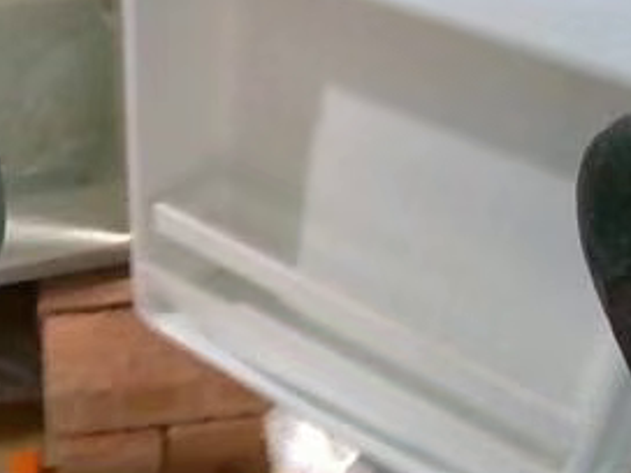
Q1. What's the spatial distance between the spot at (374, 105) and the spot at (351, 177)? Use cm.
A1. around 5.9 centimeters

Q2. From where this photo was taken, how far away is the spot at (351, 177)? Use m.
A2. around 0.585 meters

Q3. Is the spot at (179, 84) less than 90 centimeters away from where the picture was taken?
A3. yes

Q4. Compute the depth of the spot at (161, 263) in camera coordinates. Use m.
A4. around 0.682 meters

